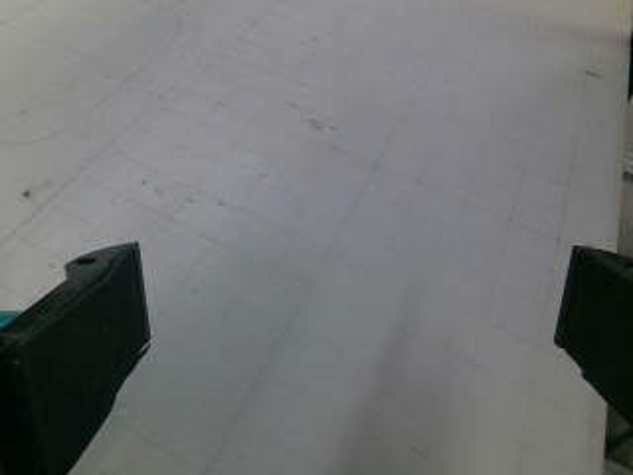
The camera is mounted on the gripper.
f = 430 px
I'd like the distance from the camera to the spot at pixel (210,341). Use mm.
165 mm
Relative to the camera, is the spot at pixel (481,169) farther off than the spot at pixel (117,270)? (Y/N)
Y
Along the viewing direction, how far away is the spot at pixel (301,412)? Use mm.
154 mm
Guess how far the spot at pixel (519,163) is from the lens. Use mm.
236 mm
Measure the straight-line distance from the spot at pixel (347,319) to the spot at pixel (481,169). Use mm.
117 mm
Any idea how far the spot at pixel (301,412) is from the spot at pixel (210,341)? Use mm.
44 mm
